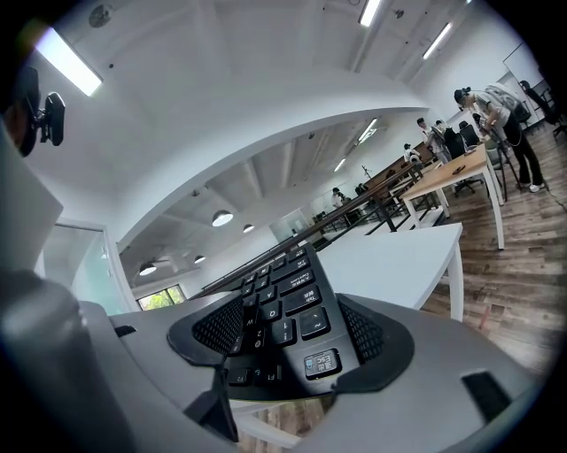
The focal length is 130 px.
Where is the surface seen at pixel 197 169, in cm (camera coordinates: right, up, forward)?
(-98.7, 67.2, 130.1)

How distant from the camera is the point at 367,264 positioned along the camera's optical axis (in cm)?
49.3

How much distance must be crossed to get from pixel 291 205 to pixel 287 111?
15.979ft

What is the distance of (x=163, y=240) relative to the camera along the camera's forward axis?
13.305 feet

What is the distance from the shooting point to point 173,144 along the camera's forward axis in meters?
1.33

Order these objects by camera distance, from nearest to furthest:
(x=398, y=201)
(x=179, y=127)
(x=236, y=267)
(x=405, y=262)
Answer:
1. (x=405, y=262)
2. (x=179, y=127)
3. (x=398, y=201)
4. (x=236, y=267)

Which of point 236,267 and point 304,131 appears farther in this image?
point 236,267

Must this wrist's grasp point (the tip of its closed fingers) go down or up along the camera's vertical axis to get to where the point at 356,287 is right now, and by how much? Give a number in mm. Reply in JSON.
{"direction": "down", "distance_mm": 147}

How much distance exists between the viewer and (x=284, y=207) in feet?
20.71

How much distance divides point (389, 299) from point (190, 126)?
8.209 ft

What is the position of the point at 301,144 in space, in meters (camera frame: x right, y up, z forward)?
(0.632, 2.944, 4.243)

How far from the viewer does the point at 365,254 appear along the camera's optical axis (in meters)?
0.58

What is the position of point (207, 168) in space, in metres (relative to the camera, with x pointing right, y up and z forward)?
(-0.850, 0.670, 1.312)

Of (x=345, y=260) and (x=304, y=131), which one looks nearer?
(x=345, y=260)

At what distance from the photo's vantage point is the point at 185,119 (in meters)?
1.37

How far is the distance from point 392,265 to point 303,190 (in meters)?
6.44

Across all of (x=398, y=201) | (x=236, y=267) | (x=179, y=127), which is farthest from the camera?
(x=236, y=267)

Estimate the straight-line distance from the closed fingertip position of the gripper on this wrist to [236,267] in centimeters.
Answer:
666.4

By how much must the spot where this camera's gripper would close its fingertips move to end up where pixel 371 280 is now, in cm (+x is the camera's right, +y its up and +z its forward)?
(29.8, -11.9, 27.5)

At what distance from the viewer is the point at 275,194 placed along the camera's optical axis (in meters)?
6.38

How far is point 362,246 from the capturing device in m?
0.69

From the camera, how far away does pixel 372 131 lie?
13.349 ft

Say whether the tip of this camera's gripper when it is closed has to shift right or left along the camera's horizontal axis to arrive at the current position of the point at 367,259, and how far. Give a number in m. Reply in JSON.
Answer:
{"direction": "right", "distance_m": 0.373}

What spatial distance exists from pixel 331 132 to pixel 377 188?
409.0 cm

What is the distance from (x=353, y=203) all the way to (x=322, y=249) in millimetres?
647

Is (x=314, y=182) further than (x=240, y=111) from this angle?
Yes

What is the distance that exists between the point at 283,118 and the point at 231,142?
758 mm
